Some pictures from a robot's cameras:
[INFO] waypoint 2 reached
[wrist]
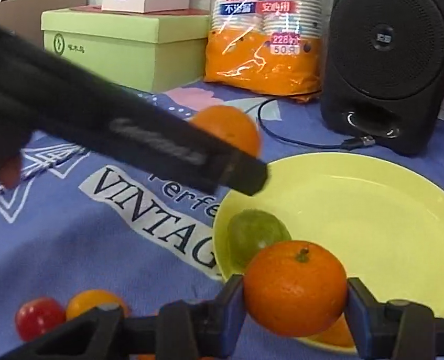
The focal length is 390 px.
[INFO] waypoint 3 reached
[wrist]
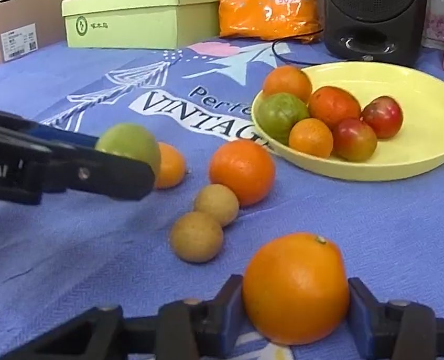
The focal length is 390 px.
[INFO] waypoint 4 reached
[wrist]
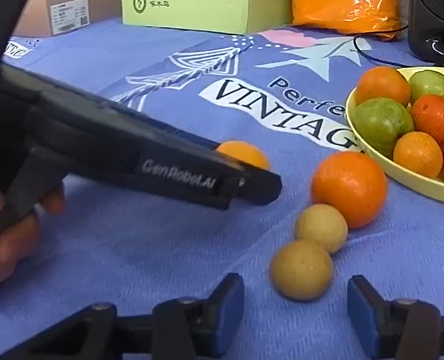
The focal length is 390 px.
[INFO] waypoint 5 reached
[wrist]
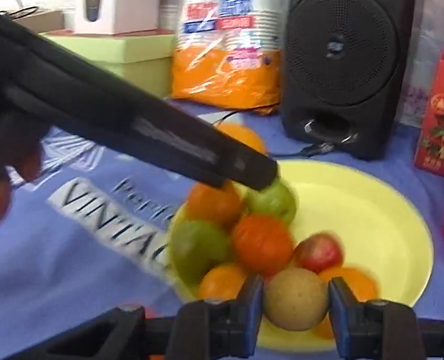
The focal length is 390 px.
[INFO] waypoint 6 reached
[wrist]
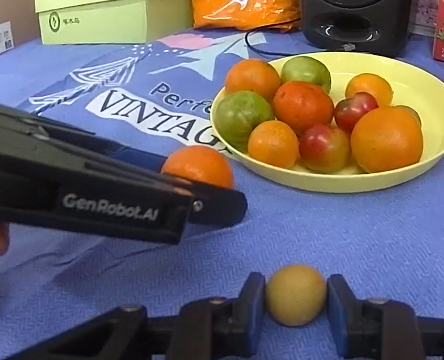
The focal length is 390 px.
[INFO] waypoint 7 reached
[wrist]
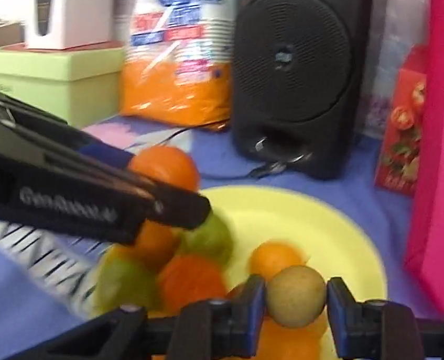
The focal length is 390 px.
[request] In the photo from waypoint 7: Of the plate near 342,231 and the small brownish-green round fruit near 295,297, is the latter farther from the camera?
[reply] no
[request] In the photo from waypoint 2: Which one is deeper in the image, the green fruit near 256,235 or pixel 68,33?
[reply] pixel 68,33
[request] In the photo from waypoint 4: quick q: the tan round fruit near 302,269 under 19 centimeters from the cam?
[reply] yes
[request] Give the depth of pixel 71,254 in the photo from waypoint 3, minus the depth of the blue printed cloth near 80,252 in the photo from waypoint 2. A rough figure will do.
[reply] -4 centimeters
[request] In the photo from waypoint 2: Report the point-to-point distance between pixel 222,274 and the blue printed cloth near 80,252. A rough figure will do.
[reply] 10 centimeters
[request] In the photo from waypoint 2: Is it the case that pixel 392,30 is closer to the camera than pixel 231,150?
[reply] no
